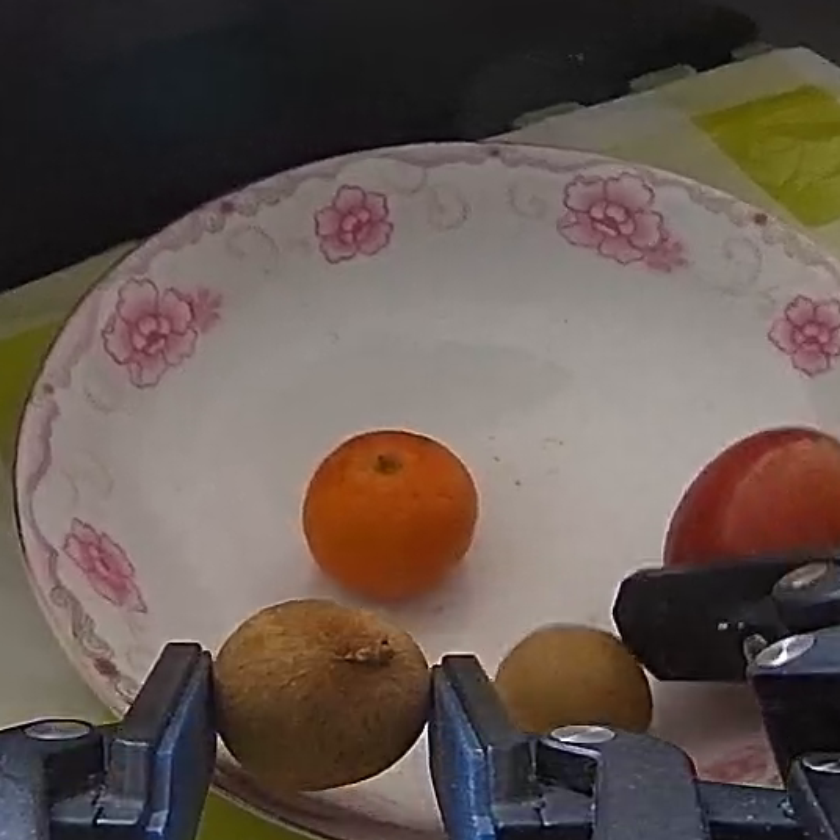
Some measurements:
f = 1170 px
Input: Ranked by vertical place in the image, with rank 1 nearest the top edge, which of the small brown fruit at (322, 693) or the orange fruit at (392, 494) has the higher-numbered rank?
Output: the small brown fruit
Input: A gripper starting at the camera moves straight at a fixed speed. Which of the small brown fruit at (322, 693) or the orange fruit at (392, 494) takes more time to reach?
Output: the orange fruit
